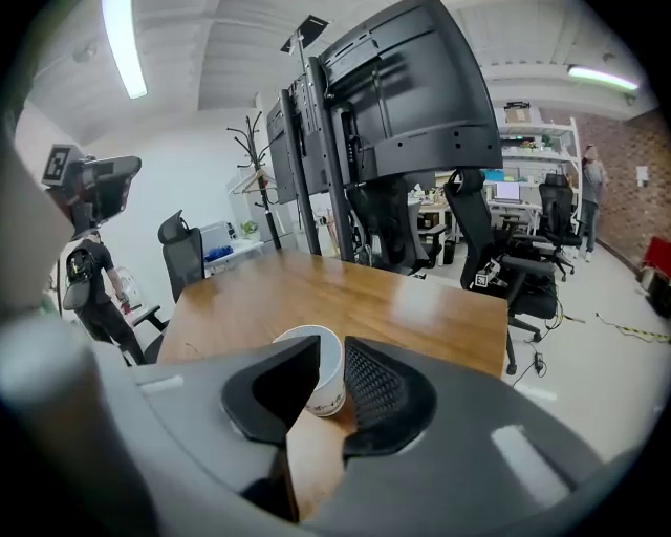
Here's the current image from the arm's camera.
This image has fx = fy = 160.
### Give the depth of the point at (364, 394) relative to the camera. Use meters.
0.079 m

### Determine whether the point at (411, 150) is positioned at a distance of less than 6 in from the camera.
no

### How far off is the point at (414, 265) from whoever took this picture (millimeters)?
930 mm

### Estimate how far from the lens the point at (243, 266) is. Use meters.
0.718 m

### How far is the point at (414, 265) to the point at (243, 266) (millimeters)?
977 mm

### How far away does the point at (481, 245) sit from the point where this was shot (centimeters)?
65.9 cm

